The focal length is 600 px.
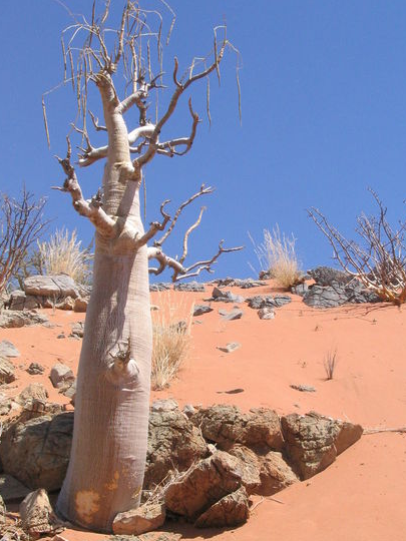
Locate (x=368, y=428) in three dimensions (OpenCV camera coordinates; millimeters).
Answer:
(1376, 1313, 4996)

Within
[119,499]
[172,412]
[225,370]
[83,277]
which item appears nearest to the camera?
[119,499]

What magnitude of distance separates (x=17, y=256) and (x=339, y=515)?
23.5 ft

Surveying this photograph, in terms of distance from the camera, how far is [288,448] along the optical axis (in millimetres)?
4438

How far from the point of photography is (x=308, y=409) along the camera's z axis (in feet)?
17.0

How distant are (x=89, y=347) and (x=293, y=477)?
175 centimetres

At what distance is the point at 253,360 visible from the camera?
6.68 m

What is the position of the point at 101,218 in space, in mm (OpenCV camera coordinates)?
(-612, -312, 3624)

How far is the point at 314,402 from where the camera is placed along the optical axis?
5.45 m

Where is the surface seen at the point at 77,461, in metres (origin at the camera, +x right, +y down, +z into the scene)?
(-0.75, 1.14, 3.59)

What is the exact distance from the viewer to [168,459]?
4103 mm

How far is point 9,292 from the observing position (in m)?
10.4

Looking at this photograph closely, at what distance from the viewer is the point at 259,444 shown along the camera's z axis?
438 cm

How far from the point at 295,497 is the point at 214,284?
9.30m

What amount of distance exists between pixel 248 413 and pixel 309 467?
0.57m

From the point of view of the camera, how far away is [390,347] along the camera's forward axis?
285 inches

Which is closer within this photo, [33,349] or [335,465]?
[335,465]

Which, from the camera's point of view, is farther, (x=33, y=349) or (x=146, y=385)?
(x=33, y=349)

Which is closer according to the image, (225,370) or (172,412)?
(172,412)

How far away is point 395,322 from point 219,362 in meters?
3.03

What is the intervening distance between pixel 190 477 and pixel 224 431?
27.2 inches

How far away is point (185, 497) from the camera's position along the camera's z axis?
3.74m

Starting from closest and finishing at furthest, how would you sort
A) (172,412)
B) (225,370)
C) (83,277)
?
(172,412) < (225,370) < (83,277)
